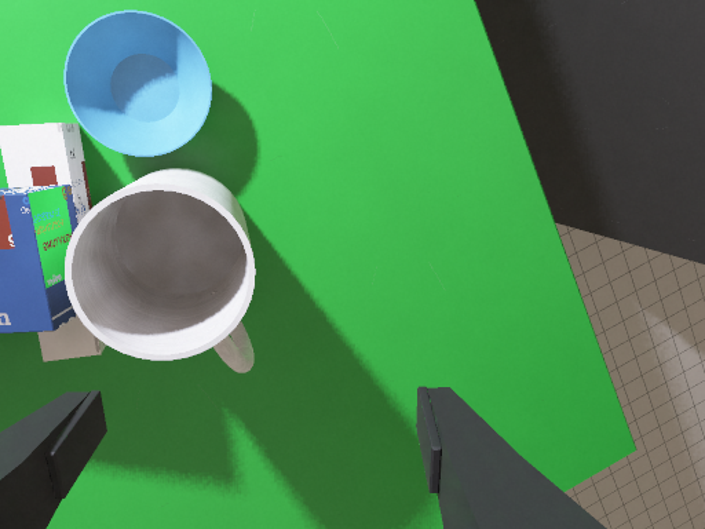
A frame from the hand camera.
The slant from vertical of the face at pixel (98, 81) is 41 degrees.
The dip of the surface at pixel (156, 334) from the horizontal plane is 90 degrees.
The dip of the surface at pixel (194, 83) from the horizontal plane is 51 degrees.
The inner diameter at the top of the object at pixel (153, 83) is 7.8 cm.
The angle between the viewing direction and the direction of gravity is 18 degrees.
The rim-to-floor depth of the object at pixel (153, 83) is 2.5 cm.
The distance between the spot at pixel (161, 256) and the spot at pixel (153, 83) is 10.9 cm.
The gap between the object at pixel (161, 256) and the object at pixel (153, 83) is 1.0 cm.
